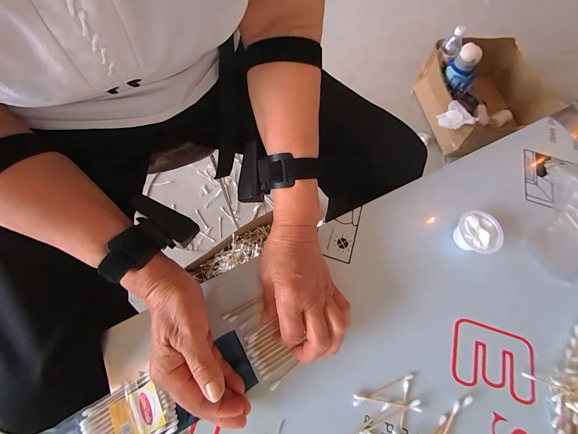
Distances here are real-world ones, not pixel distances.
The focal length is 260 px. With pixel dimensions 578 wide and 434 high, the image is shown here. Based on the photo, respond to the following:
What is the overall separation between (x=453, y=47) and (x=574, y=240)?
83.7 centimetres

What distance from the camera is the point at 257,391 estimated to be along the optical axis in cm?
27.4

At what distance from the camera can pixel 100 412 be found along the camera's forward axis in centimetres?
25.2

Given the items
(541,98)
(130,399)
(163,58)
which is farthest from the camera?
(541,98)

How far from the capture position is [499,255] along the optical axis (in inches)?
13.56

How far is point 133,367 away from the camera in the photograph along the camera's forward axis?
275 mm

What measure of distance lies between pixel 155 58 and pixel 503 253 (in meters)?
0.435

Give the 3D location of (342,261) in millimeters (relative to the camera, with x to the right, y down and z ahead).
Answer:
(67, 56, 331)

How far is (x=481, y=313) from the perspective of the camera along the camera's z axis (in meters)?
0.317

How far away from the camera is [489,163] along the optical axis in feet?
1.313

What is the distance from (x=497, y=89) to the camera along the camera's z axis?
1.030m

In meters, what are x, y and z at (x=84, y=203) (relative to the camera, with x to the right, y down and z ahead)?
(-0.177, -0.012, 0.229)

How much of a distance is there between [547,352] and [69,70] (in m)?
0.506

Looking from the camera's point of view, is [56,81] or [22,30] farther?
[56,81]

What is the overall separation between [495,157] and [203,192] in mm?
730

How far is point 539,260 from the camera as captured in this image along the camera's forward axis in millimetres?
346

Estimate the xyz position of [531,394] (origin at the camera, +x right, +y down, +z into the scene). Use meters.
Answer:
(0.265, 0.194, 0.289)

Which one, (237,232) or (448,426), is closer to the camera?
(448,426)

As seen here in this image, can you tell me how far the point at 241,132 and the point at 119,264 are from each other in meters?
0.217

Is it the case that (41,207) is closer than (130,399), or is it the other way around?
(41,207)

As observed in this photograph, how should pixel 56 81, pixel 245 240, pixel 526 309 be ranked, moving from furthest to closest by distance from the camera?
pixel 245 240
pixel 526 309
pixel 56 81

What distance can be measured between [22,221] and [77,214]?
0.036 m

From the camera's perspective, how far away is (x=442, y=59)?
91.7cm
